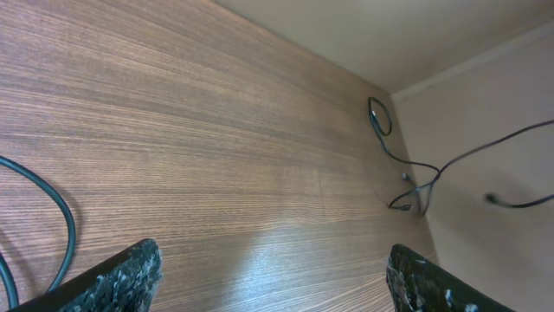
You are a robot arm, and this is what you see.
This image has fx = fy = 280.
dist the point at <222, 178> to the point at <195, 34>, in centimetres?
22.6 centimetres
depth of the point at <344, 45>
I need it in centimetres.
64.7 centimetres
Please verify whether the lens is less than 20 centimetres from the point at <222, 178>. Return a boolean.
False
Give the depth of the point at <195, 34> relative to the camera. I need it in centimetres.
42.4 centimetres
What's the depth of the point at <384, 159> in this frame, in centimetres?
74.0 centimetres
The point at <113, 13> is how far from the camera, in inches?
13.5 inches
